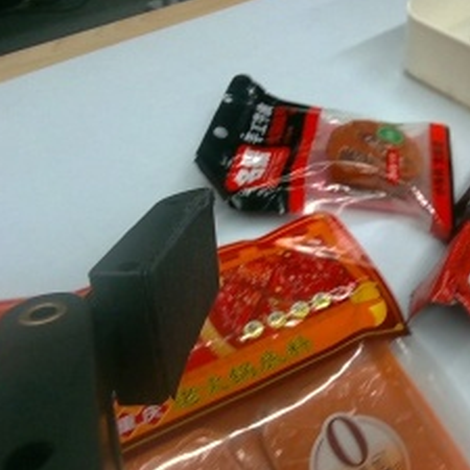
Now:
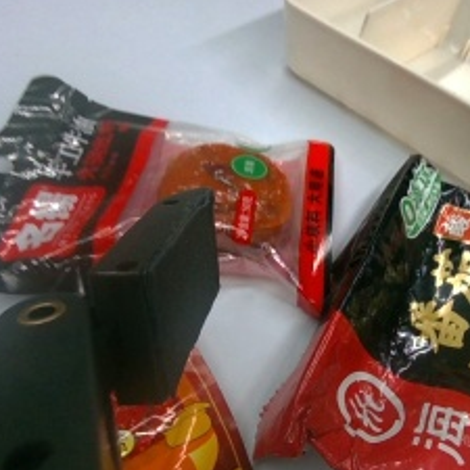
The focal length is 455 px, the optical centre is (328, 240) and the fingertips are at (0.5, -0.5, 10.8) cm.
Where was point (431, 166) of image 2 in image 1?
out of view
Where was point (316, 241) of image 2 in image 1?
[442, 188]
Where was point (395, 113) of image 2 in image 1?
out of view
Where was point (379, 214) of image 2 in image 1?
out of view
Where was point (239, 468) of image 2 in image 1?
[400, 323]
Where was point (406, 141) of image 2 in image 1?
out of view
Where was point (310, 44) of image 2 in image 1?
[427, 50]
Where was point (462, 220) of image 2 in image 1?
out of view
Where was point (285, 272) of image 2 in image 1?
[423, 206]
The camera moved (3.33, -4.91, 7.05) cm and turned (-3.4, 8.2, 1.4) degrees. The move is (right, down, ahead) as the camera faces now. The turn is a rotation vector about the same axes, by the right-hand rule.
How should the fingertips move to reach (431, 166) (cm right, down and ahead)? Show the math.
Match in image 1: out of view, so can't triangulate
Estimated depth ≈ 21.9 cm
Right of the camera = (x − centre x) × depth ÷ focal length = (431 − 328) × 21.9 ÷ 455 = 5.0 cm
Down from the camera = (y − centre y) × depth ÷ focal length = (166 − 240) × 21.9 ÷ 455 = -3.6 cm
Offset = (right, down, depth) − fingertips = (5.0, -3.6, 21.9) − (0.5, -0.5, 10.8) = (4.5, -3.1, 11.1) cm
Between the fingers? no
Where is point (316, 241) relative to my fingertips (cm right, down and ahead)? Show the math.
Match in image 1: (442, 188)
Lens distortion: small
With the camera's turn undone = (442, 188) rotated by (3.4, -8.2, -1.4) degrees = (374, 160)
Parallax in y = 160 − 241 = -81 px
Pixels from centre = 160 − 240 = -80 px
Depth = (focal length × move down − pixels from centre × move ahead) ÷ parallax = (455 × (-4.91) − (-80) × 7.05) ÷ (-81) = (-2234.05 − (-564)) ÷ (-81) = -1670.05 ÷ (-81) = 20.6 cm
Right of the camera = (x − centre x) × depth ÷ focal length = (316 − 328) × 20.6 ÷ 455 = -0.5 cm
Down from the camera = (y − centre y) × depth ÷ focal length = (241 − 240) × 20.6 ÷ 455 = 0.0 cm
Offset = (right, down, depth) − fingertips = (-0.5, 0.0, 20.6) − (0.5, -0.5, 10.8) = (-1.0, 0.5, 9.8) cm
Between the fingers? no
